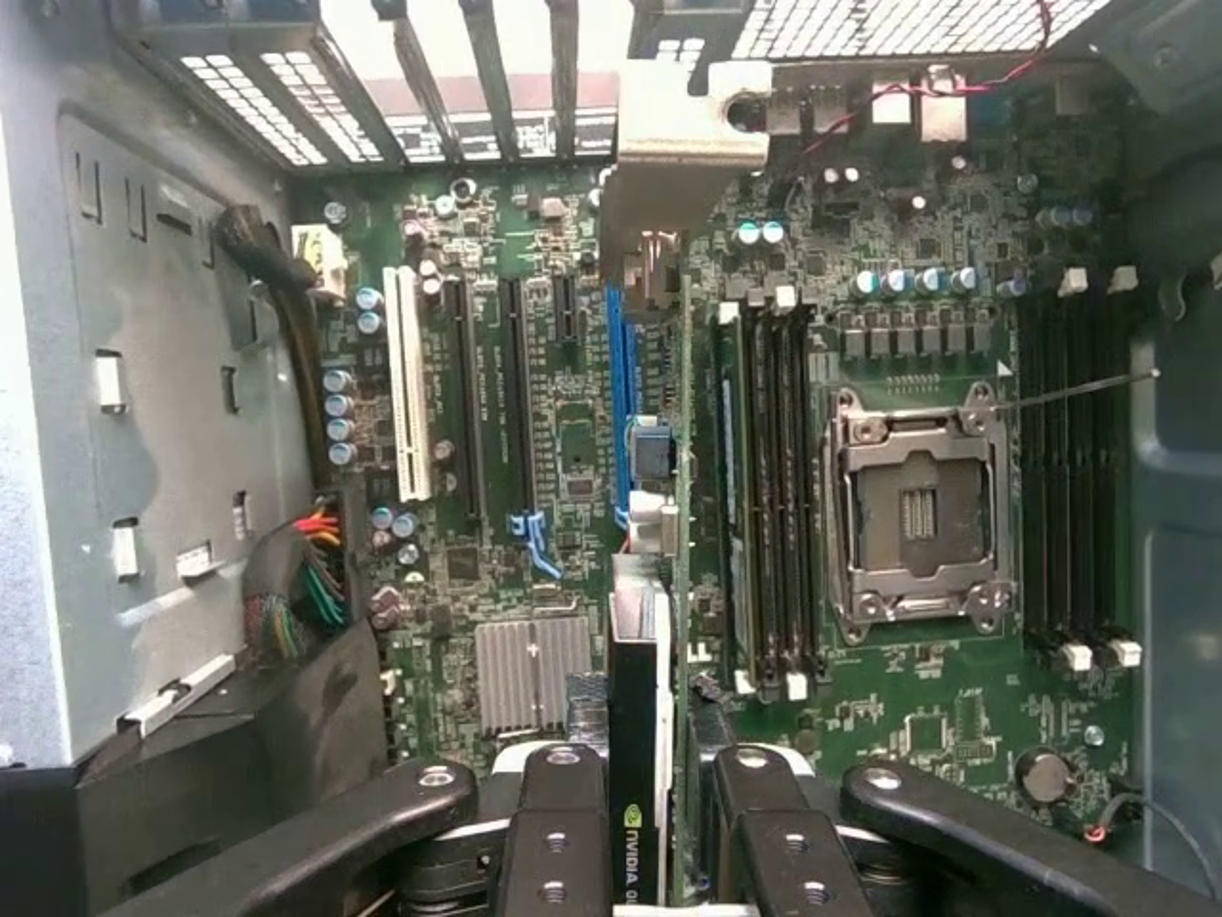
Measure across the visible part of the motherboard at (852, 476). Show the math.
Real size ≈ 30.3 cm
Endpoints: (370, 516), (1125, 454)
Size in pixels = √((1125 - 370)² + (516 - 454)²) = 758 px
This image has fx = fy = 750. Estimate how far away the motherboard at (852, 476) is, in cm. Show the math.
Distance from the camera = focal length × real size / size in pixels = 750 × 30.3 / 758 = 30.0 cm
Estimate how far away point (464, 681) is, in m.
0.30
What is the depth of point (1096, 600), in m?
0.30
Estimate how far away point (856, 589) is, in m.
0.30
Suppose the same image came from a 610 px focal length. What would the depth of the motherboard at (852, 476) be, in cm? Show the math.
Distance from the camera = focal length × real size / size in pixels = 610 × 30.3 / 758 = 24.4 cm
